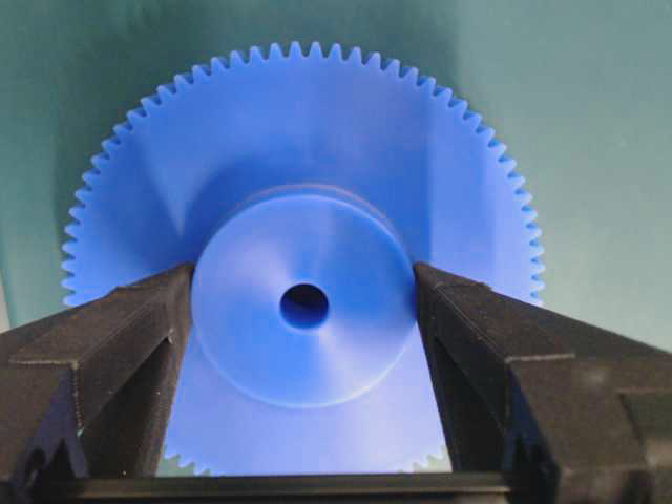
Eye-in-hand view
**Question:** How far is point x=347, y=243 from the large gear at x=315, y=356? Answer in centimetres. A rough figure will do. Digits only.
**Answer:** 3

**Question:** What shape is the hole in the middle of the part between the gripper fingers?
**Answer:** Round

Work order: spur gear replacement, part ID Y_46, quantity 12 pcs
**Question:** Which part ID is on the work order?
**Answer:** Y_46

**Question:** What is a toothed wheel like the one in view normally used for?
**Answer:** It meshes with other gears to pass on rotation and torque.

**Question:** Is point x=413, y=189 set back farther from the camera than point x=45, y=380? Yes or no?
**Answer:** yes

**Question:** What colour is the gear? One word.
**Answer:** Blue

